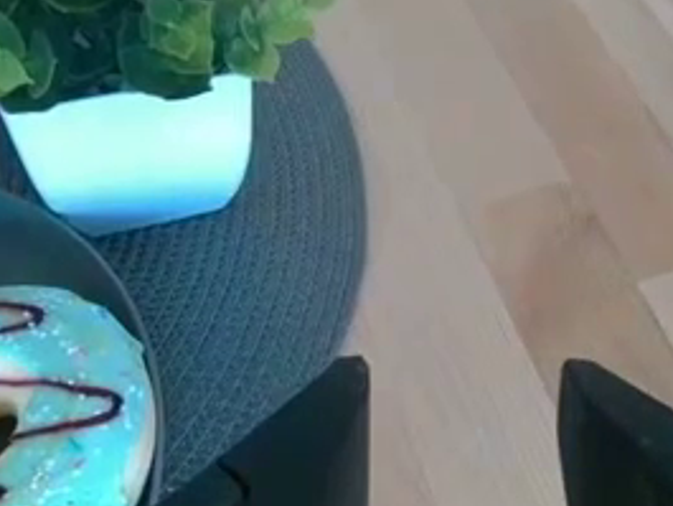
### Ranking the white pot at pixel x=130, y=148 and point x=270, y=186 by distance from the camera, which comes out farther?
point x=270, y=186

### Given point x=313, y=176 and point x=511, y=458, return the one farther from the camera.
point x=313, y=176

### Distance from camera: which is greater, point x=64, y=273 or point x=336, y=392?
point x=64, y=273

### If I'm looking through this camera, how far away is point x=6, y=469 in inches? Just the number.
7.5

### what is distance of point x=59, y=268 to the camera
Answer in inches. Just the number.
9.9

